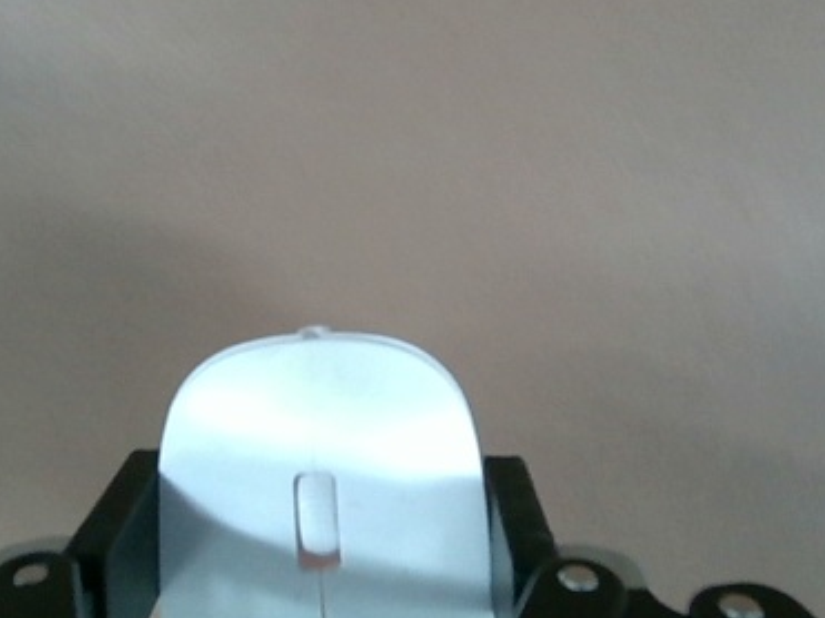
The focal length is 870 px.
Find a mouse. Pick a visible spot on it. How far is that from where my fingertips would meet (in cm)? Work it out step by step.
Where the fingertips would meet: at (326, 528), depth ≈ 16.4 cm
Mouse: at (325, 559), depth ≈ 13.6 cm
Ahead = object depth - fingertip depth = 13.6 - 16.4 = -2.8 cm
Right of the fingertips ≈ 0.2 cm
Down from the fingertips ≈ -0.6 cm
Total distance = √(ahead² + right² + down²) = √((-2.8)² + 0.2² + (-0.6)²) = 2.9 cm
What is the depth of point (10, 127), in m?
0.28
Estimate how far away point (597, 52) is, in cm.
26.7
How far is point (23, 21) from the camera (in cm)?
27.4
